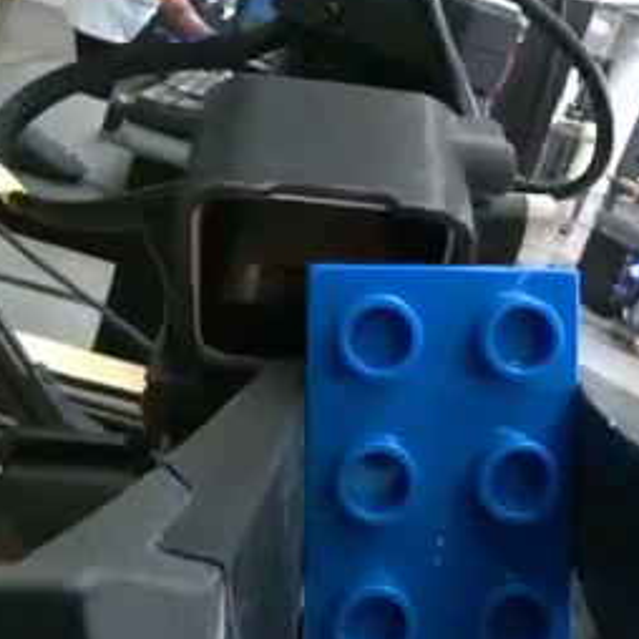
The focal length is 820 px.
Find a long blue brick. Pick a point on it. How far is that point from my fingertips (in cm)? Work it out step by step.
Where the fingertips would meet: at (435, 399), depth ~ 10.9 cm
Long blue brick: at (444, 481), depth ~ 9.3 cm
Forward = object depth - fingertip depth = 9.3 - 10.9 = -1.6 cm
Right of the fingertips ~ -0.1 cm
Down from the fingertips ~ 0.7 cm
Total distance = sqrt(forward**2 + right**2 + down**2) = sqrt((-1.6)**2 + (-0.1)**2 + 0.7**2) = 1.7 cm
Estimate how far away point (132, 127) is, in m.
0.896
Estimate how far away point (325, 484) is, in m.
0.092
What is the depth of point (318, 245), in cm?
13.7
